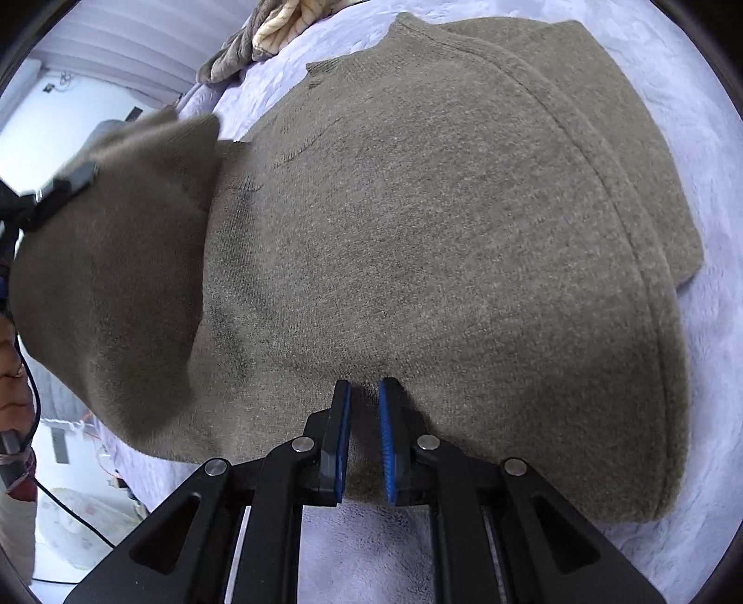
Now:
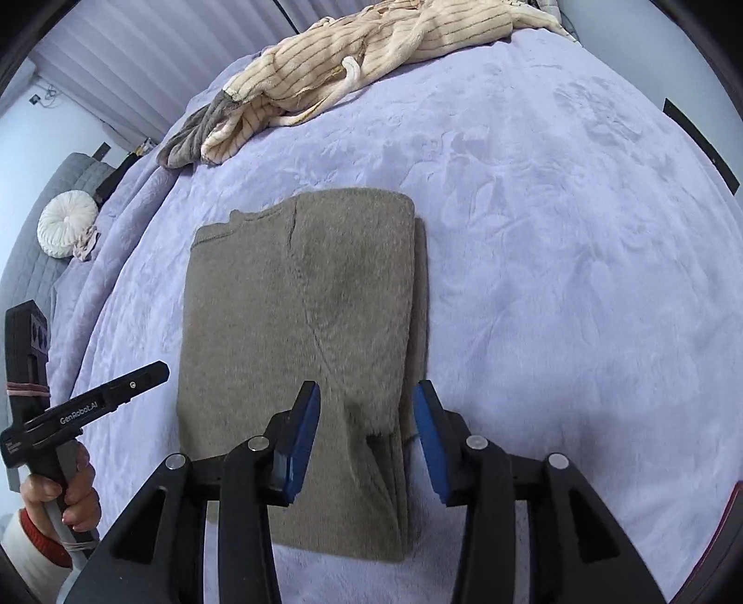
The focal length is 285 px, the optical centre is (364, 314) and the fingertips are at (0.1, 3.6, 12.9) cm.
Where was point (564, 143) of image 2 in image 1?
out of view
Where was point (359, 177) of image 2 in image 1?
[484, 4]
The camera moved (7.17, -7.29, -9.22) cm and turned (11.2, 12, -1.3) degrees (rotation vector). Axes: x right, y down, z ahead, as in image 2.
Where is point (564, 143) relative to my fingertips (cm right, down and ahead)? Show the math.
In image 1: out of view, so can't triangulate
Estimated depth ≈ 15.9 cm
Right of the camera ≈ 16.6 cm
Down from the camera ≈ -14.2 cm
From the fingertips = (right, down, depth) − fingertips = (16.6, -14.2, 15.9) − (0.1, 3.6, 12.9) = (16.5, -17.8, 3.0) cm
Is that point where the fingertips would close? no
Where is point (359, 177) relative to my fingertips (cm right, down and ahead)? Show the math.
In image 1: (484, 4)
Lens distortion: too large to triangulate
Estimated depth ≈ 24.3 cm
Right of the camera ≈ -0.4 cm
Down from the camera ≈ -12.8 cm
From the fingertips = (right, down, depth) − fingertips = (-0.4, -12.8, 24.3) − (0.1, 3.6, 12.9) = (-0.5, -16.4, 11.4) cm
Is that point where the fingertips would close? no
